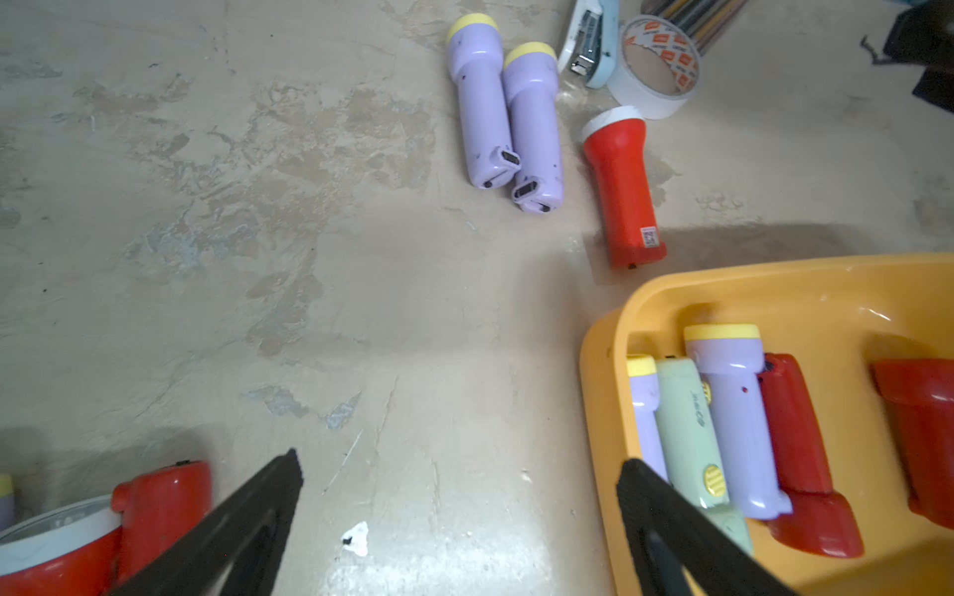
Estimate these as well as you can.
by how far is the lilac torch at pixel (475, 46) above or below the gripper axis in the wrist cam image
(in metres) Up 0.129 m.
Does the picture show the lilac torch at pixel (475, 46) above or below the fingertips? Above.
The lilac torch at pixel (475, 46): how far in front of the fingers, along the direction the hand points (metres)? 0.252 m.
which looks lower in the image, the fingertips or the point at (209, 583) The point at (209, 583).
